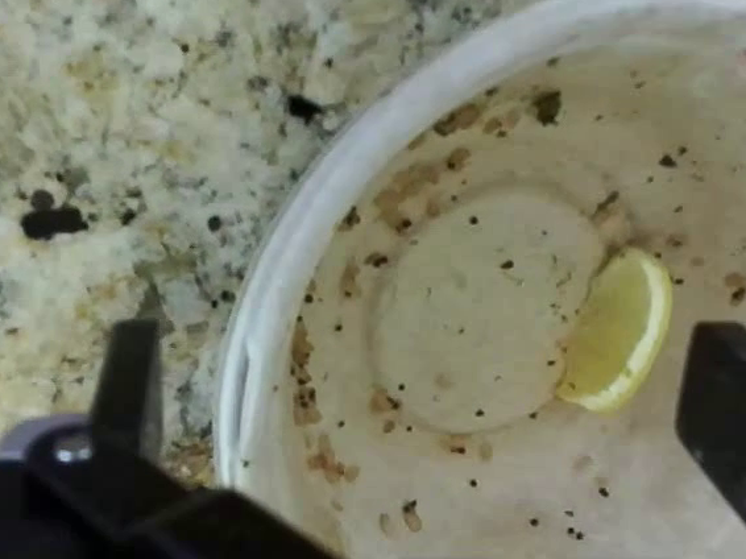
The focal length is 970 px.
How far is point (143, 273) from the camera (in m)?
0.280
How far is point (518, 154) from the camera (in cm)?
29.2
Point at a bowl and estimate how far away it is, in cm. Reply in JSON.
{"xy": [653, 120], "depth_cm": 28.3}
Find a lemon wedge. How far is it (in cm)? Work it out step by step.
Location: (612, 347)
Endpoints: (586, 408), (651, 255)
Size in the image = √((651 − 586)² + (408 − 255)²) = 166 px
Physical size ≈ 5.4 cm
Distance = focal length × physical size ÷ size in the image = 970 × 5.4 ÷ 166 = 31.6 cm
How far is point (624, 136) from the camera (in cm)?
29.2
